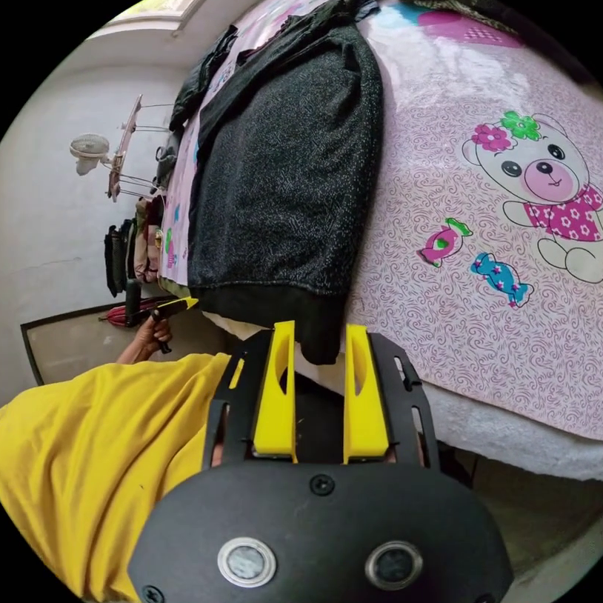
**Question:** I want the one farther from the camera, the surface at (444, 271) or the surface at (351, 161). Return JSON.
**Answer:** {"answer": "surface at (351, 161)"}

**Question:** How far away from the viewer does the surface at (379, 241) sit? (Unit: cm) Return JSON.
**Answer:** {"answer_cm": 15.5}

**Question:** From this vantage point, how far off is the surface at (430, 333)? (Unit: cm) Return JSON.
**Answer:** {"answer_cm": 12.8}

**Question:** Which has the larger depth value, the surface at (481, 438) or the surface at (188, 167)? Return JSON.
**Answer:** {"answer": "surface at (188, 167)"}

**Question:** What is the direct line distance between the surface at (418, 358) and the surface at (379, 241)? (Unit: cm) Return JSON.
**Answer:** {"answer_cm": 9.5}

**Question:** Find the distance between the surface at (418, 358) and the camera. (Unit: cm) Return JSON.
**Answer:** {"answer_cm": 13.5}

